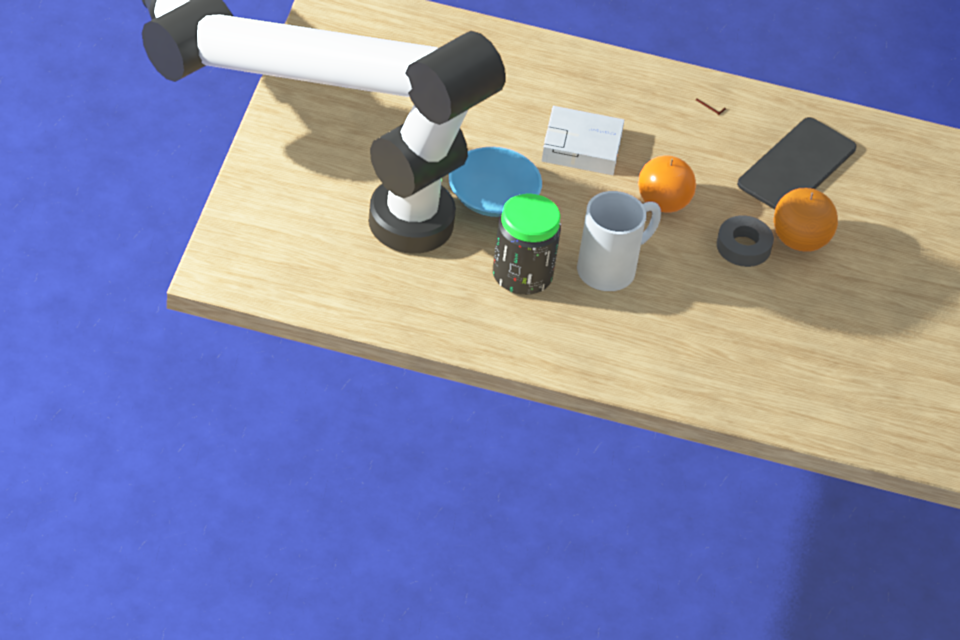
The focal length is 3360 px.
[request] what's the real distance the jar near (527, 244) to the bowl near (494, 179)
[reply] around 0.2 m
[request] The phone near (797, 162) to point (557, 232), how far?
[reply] around 0.4 m
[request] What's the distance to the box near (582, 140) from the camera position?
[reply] around 4.0 m
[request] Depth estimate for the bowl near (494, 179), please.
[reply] around 4.0 m
